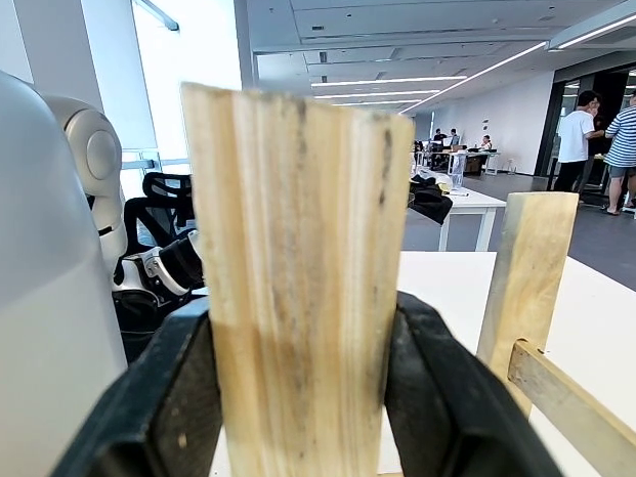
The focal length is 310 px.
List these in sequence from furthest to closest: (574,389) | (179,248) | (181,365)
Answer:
1. (179,248)
2. (574,389)
3. (181,365)

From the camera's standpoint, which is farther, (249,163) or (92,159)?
(92,159)

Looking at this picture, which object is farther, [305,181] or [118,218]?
[118,218]

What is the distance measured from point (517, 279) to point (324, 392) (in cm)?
16.8

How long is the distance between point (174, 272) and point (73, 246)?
0.708 feet

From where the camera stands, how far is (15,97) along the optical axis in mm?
160

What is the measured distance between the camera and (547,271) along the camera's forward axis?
19.1 cm

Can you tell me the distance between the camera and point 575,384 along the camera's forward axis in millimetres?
163

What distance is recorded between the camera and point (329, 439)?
0.249 ft

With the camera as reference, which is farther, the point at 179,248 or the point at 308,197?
the point at 179,248

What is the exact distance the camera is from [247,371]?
7.2 cm

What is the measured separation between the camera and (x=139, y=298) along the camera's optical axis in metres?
0.366

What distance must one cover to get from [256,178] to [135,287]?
383 mm

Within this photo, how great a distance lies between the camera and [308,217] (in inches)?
2.59

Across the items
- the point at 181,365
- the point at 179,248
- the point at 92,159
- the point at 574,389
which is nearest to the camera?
the point at 181,365

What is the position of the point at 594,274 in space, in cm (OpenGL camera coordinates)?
(53.5, -7.1, -60.6)

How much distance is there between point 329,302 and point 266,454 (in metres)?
0.046

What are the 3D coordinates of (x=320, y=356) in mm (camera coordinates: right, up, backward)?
(0, -28, -71)

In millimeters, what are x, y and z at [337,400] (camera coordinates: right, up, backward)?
(5, -40, -74)

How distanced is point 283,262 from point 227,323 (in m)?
0.020

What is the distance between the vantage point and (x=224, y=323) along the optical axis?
71 mm

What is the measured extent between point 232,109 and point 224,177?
13 millimetres

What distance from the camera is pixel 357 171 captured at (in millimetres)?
65
